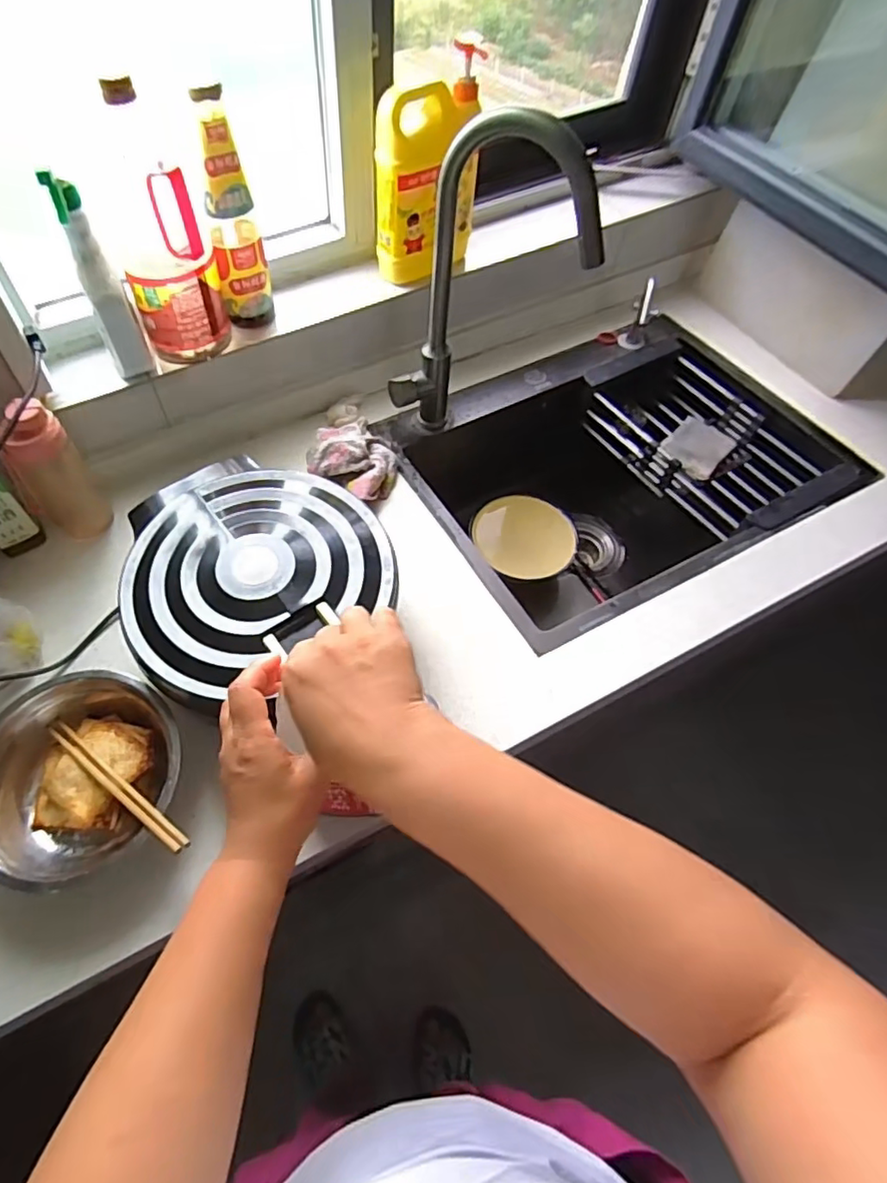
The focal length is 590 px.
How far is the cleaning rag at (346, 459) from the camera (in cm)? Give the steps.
Opposite edges: (315, 436), (395, 477)
Real span ≈ 13.4 cm
Apparent span = √((395 − 315)² + (477 − 436)²) = 90 px
Depth = focal length × real span ÷ apparent span = 590 × 13.4 ÷ 90 = 87.8 cm
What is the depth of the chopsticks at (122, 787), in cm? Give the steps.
Opposite edges: (51, 726), (183, 849)
Real span ≈ 18.7 cm
Apparent span = √((183 − 51)² + (849 − 726)²) = 180 px
Depth = focal length × real span ÷ apparent span = 590 × 18.7 ÷ 180 = 61.3 cm
